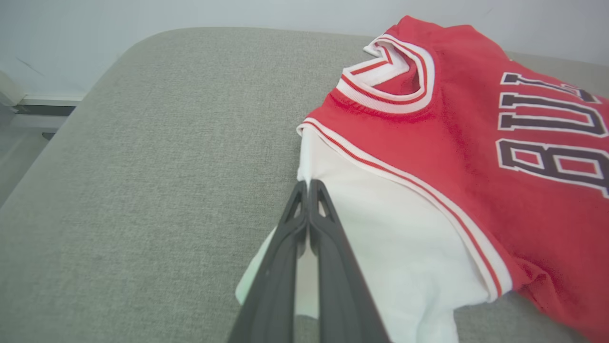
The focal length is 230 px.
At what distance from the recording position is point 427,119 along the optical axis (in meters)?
0.20

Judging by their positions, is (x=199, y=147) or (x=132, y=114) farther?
(x=132, y=114)

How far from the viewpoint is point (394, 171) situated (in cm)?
16.4

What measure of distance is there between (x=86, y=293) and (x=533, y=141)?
313 mm

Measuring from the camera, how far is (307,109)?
0.21m

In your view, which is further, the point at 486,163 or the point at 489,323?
the point at 486,163

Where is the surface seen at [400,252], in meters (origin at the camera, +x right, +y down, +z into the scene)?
(0.057, 0.042, 0.135)

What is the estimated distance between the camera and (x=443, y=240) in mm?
137

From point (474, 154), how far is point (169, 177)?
23.4 centimetres

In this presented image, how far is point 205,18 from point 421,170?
19.12 inches

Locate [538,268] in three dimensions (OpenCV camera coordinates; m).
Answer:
(0.137, 0.051, 0.127)

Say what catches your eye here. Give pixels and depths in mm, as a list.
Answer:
- white sleeve (380, 228): 140 mm

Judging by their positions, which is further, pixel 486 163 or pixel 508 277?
pixel 486 163

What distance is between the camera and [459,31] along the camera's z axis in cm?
23.3

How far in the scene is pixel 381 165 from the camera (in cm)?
16.7

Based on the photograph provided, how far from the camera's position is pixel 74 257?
0.15 metres

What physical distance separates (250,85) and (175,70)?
0.322ft

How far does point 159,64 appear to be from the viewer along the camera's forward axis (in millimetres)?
269
